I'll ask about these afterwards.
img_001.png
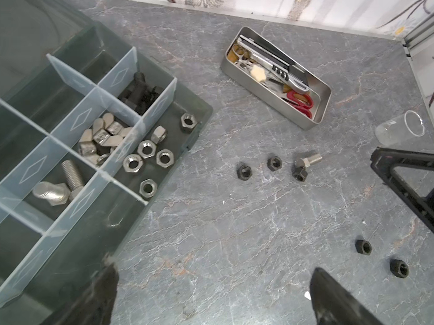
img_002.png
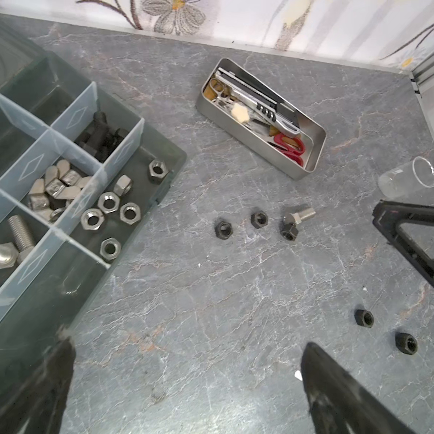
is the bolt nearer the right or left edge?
right
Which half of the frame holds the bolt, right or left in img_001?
right
